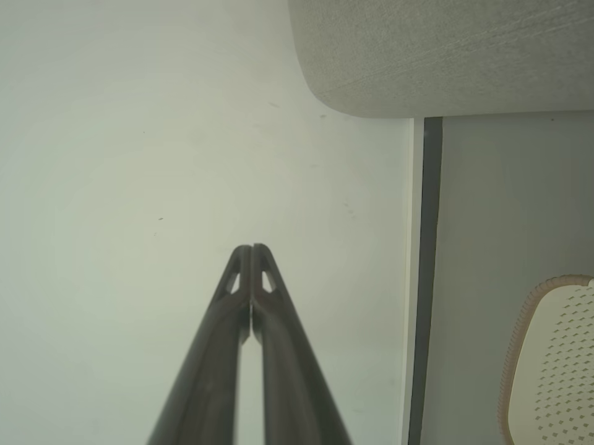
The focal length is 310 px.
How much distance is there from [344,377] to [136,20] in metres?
0.891

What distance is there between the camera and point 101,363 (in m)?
0.614

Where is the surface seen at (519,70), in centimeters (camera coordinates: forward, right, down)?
(19.2, 12.9, -8.8)

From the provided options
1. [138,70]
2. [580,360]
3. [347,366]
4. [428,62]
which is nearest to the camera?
[428,62]

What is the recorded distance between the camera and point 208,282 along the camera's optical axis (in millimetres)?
631

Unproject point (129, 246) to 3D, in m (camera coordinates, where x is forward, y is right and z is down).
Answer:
(0.572, -0.334, 0.048)

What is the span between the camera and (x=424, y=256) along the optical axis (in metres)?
0.738

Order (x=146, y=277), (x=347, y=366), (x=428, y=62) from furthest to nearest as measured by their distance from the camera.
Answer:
1. (x=347, y=366)
2. (x=146, y=277)
3. (x=428, y=62)

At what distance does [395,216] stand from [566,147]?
309 millimetres

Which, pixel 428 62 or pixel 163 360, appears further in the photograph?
pixel 163 360

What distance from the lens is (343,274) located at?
2.322 ft

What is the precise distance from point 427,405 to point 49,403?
0.948 meters

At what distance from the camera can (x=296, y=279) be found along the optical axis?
0.682 m

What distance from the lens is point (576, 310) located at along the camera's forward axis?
1.286 feet

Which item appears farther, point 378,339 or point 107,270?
point 378,339

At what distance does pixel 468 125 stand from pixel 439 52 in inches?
16.79

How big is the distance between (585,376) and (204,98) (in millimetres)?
730

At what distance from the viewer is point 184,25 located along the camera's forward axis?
1.663ft

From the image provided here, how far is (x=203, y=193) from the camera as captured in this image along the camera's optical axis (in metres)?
0.584

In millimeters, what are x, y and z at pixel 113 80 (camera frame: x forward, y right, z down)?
(498, -310, -243)

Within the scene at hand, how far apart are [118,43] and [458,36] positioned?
0.519 metres

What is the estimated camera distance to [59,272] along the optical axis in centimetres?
54.8

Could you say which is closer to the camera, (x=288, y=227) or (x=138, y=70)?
(x=138, y=70)
